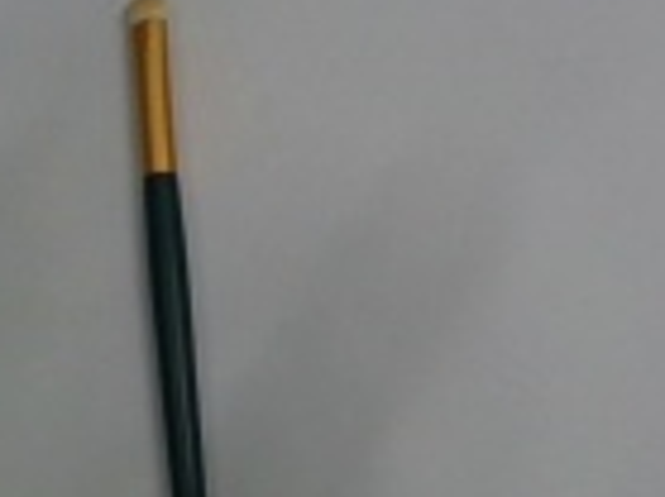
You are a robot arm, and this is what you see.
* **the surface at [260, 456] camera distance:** 20.6 cm
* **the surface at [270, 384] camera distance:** 21.0 cm
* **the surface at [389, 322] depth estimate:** 21.8 cm
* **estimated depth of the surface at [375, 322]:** 21.7 cm
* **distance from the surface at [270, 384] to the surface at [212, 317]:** 1.8 cm
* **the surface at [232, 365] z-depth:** 21.1 cm
